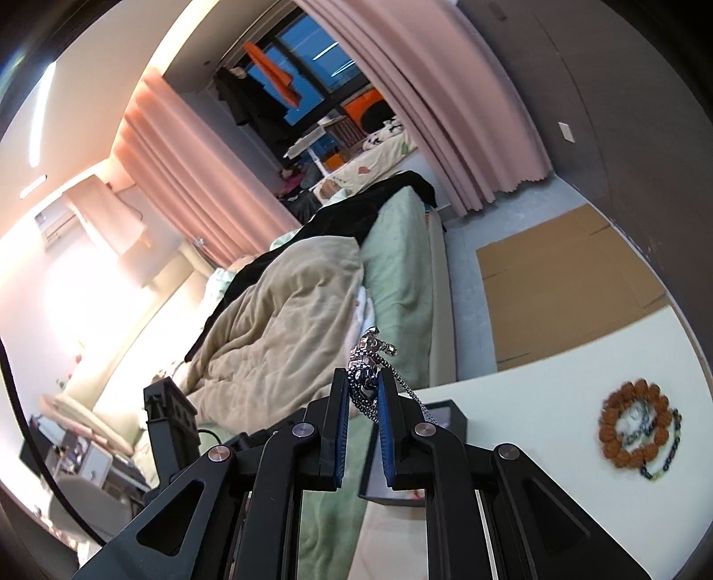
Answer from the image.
The point at (x=212, y=196) appears at a camera distance of 175.9 cm.
The point at (x=350, y=462) appears at a camera distance of 36.6 cm.
The point at (x=584, y=269) appears at a camera distance of 76.7 cm.
The point at (x=487, y=128) appears at a camera distance of 113.7 cm.
The point at (x=186, y=434) appears at a camera distance of 19.2 cm.
